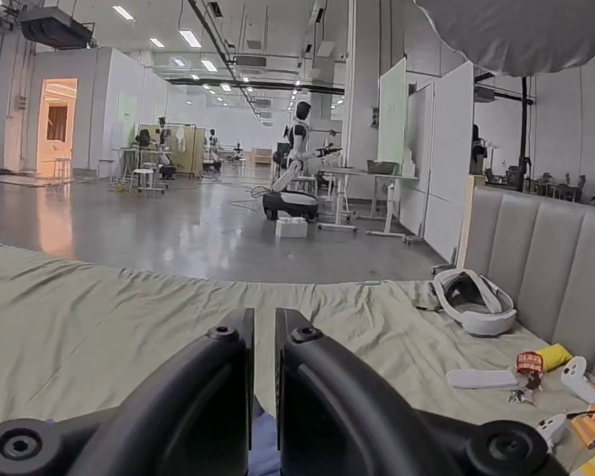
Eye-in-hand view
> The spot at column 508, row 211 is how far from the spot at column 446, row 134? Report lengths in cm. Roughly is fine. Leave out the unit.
234
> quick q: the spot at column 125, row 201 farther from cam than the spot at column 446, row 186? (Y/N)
Y
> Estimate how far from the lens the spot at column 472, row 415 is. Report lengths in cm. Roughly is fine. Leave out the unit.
50
